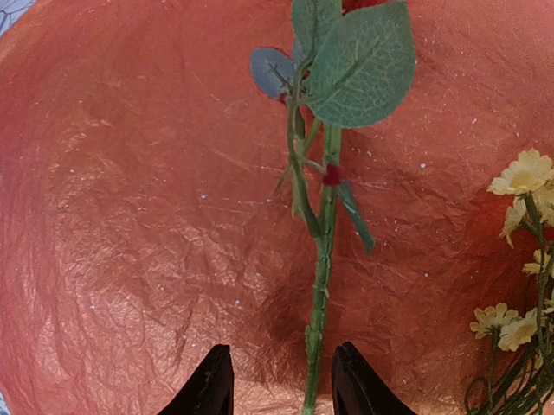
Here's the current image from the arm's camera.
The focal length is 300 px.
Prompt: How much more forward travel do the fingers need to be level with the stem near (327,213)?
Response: About 1 inch

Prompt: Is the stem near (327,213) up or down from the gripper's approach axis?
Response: Up

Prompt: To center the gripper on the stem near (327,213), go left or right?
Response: Right

